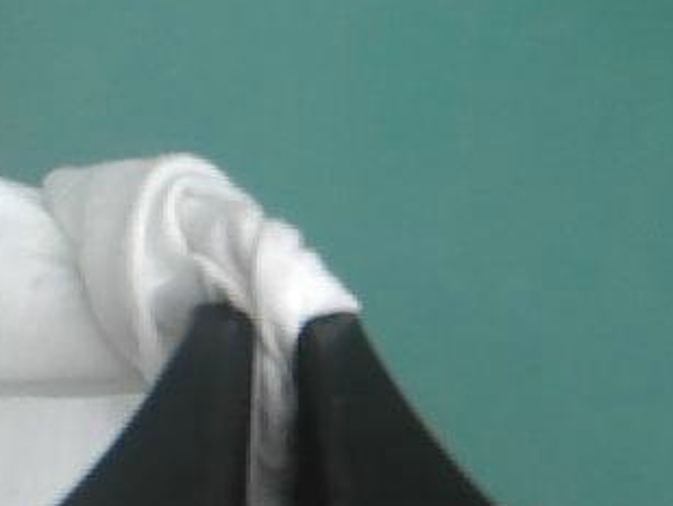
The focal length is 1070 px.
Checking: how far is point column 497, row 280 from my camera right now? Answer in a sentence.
That's 13.2 inches.
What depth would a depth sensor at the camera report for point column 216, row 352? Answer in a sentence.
It's 4.2 inches away.
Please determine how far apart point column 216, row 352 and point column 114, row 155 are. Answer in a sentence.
It's about 8.3 inches.
